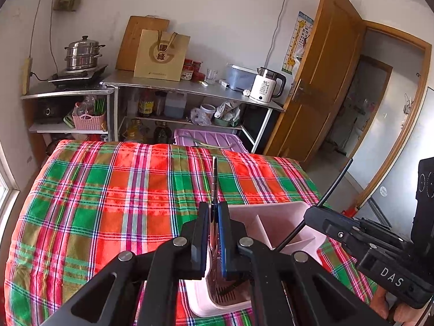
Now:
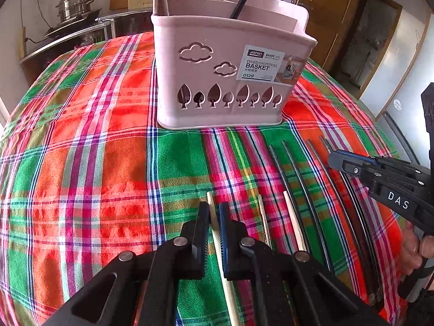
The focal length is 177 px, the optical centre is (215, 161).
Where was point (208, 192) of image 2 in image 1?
out of view
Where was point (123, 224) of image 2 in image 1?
out of view
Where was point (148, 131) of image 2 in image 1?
[187, 320]
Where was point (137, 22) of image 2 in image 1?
[140, 90]
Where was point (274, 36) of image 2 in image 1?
hidden
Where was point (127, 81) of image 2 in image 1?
hidden
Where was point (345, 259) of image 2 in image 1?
out of view
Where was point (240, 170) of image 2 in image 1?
out of view
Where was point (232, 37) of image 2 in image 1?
hidden
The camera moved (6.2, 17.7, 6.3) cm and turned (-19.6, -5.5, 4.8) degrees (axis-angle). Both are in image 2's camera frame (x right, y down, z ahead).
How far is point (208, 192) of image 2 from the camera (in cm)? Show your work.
In image 1: out of view, so can't triangulate
Depth ≈ 13.9 cm
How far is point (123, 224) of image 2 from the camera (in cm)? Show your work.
In image 1: out of view, so can't triangulate
Depth ≈ 11.3 cm
